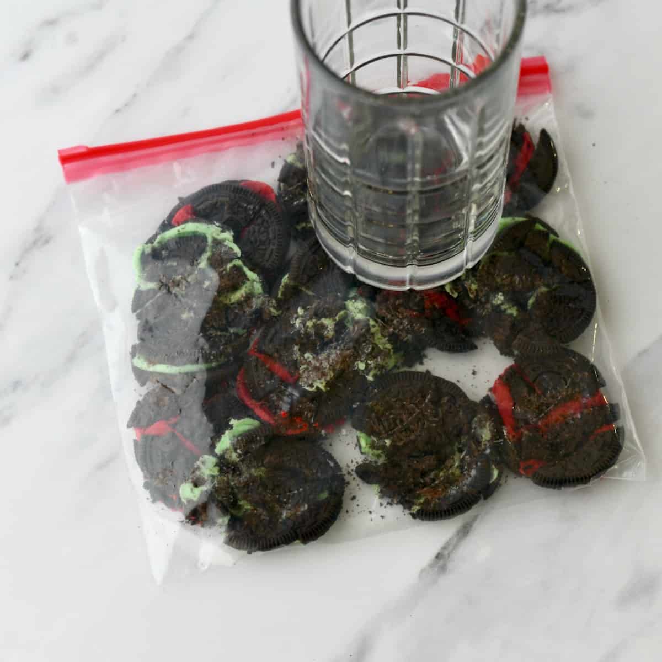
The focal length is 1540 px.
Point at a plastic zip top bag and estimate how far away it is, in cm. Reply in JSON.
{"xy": [337, 351], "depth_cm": 52.4}
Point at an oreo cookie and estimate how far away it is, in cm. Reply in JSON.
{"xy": [192, 305], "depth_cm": 52.8}
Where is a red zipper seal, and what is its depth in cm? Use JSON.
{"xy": [239, 132], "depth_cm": 55.9}
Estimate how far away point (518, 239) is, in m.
0.534
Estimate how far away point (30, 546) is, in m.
0.555
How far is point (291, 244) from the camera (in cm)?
54.1
